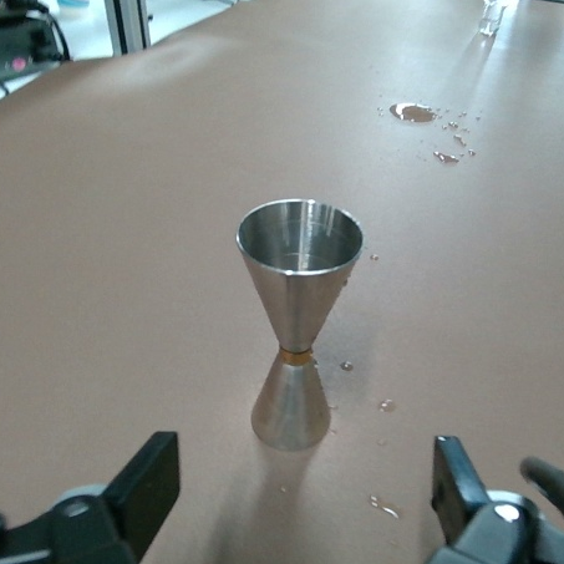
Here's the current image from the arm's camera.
Operator: Measure the gap from the fingertips to the jigger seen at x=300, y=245.
1: 28.2 cm
2: 8.5 cm
3: 12.7 cm
4: 18.9 cm
Robot: 2
